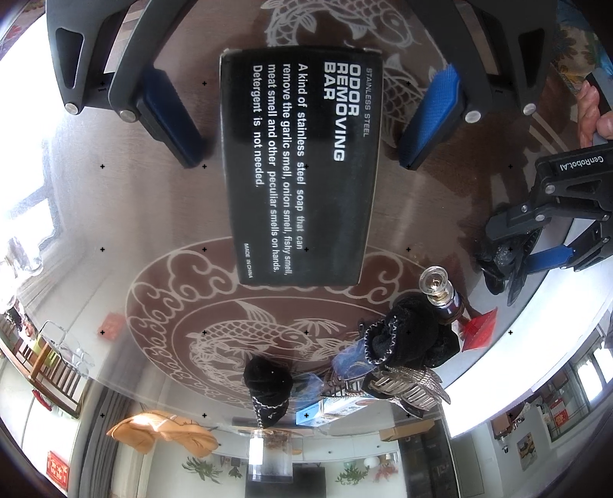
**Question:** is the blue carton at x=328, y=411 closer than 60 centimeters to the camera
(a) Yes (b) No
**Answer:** (a)

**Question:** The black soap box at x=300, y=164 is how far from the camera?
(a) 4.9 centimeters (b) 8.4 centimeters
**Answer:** (b)

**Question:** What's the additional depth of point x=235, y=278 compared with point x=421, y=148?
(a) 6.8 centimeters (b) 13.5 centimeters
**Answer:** (a)

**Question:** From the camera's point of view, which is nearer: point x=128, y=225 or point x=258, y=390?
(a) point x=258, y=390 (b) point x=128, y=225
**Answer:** (b)

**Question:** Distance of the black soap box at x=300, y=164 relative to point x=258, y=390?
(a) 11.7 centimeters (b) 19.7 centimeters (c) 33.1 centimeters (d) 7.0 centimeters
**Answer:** (b)

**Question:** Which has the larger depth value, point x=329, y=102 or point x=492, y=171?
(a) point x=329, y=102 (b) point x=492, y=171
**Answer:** (b)

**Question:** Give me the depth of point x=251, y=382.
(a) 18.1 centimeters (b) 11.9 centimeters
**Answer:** (a)

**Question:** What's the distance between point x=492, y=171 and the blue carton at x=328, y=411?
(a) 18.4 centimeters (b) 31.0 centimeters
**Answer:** (b)

